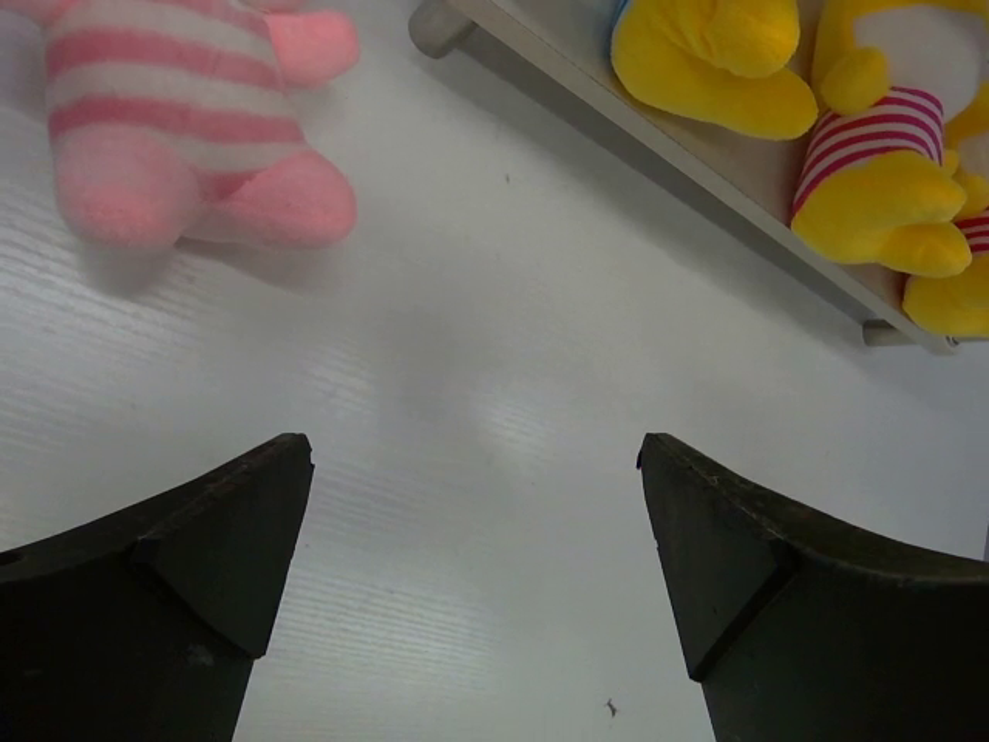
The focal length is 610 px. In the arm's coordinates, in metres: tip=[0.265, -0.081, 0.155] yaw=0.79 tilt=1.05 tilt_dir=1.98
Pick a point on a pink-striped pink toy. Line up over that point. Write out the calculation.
Pink-striped pink toy: at (176, 135)
Spot straight below the gripper: (311, 430)
Error right in the picture ≈ -0.062 m
Error up in the picture ≈ 0.094 m
Picture right, in the arm's axes = (cos(yaw), sin(yaw)) = (cos(0.79), sin(0.79)) = (0.704, 0.710)
Picture up, in the arm's axes = (-sin(yaw), cos(yaw)) = (-0.710, 0.704)
Move = error right × picture right + error up × picture up = -0.062 × (0.704, 0.710) + 0.094 × (-0.710, 0.704) = (-0.110, 0.022) m
Goal = tip + move = (0.265, -0.081) + (-0.110, 0.022) = (0.155, -0.059) m
Distance to move = √((-0.110)² + 0.022²) = 0.112 m
Lined up before moving (within 0.02 m)? 0.112 ≥ 0.02, so no
